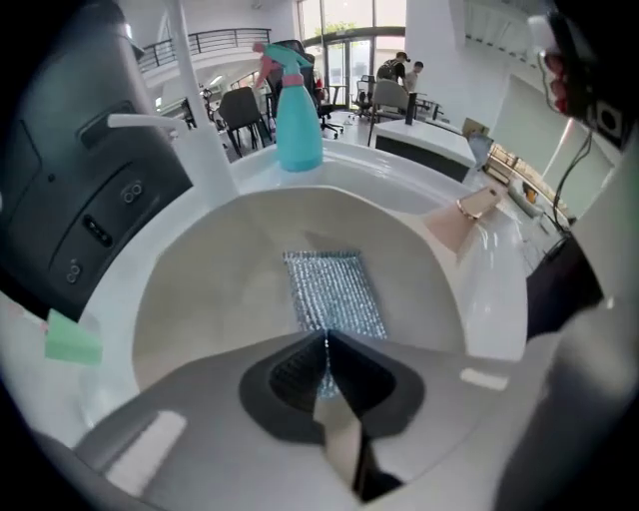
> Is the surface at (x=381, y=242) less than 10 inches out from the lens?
yes
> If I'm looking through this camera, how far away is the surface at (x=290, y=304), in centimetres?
19.9 centimetres
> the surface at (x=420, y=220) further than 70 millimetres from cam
yes
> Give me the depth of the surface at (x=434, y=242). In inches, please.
4.9 inches
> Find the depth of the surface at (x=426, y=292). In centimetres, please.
12.3 centimetres
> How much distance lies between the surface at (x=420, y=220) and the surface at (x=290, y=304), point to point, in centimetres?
19.1 centimetres
